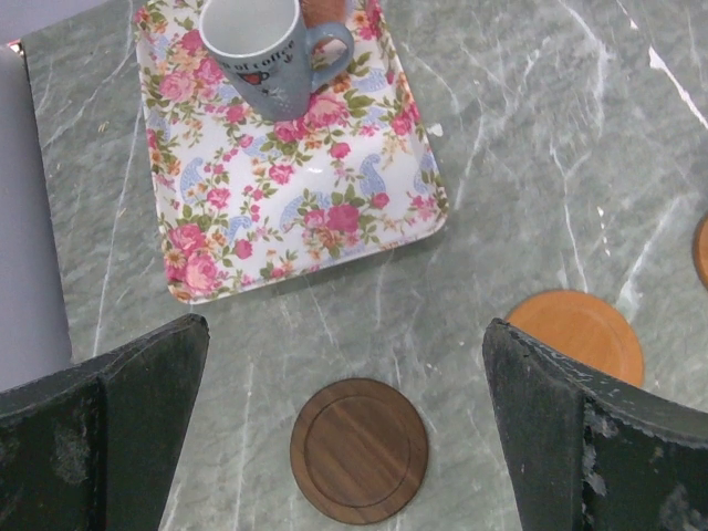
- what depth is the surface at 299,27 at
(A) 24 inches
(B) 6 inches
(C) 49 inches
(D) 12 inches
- D
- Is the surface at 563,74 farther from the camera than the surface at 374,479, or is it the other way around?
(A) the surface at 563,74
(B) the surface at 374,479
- A
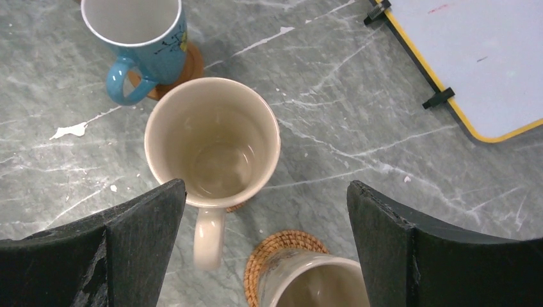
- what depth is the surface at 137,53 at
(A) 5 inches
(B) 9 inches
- B
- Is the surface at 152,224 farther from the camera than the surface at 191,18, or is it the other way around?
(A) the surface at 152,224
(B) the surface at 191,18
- B
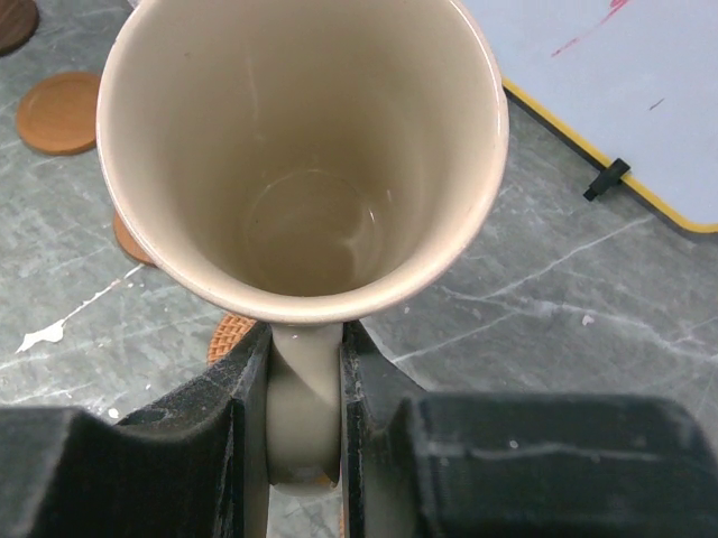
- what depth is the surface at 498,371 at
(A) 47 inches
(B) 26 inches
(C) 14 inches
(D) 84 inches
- C
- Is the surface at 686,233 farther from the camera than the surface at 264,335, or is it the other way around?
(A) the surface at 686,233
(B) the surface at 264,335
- A
